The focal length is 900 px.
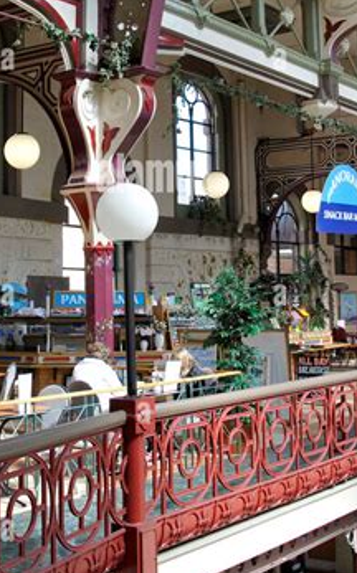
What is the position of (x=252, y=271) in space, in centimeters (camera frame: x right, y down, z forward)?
(175, -37, 2152)

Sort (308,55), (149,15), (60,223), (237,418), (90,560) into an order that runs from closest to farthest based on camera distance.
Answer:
(90,560), (237,418), (149,15), (308,55), (60,223)

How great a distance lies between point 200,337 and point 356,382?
4.02 metres

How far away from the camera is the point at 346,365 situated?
1697cm

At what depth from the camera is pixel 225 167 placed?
21.4 meters

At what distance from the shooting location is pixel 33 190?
16.1 meters

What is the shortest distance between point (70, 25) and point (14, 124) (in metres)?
7.19

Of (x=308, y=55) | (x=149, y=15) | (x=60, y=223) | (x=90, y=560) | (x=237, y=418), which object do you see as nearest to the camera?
(x=90, y=560)

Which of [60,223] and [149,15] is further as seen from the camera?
[60,223]

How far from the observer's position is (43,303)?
15.2m

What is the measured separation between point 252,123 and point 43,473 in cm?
1826

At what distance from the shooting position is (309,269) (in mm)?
22810

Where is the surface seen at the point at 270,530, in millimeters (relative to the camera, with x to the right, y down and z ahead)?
(695, 1855, 7020)

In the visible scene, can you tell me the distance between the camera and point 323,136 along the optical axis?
20.9 meters

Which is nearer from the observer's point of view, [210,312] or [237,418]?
[237,418]

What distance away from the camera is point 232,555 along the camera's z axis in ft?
21.6

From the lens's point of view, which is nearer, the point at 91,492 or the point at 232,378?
the point at 91,492

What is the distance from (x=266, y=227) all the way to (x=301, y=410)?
15274mm

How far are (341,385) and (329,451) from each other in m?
0.58

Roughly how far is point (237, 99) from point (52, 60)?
12475 mm

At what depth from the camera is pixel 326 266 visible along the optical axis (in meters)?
25.2

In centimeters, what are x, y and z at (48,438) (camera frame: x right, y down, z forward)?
(-68, 80, 476)

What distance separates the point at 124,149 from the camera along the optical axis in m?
8.91
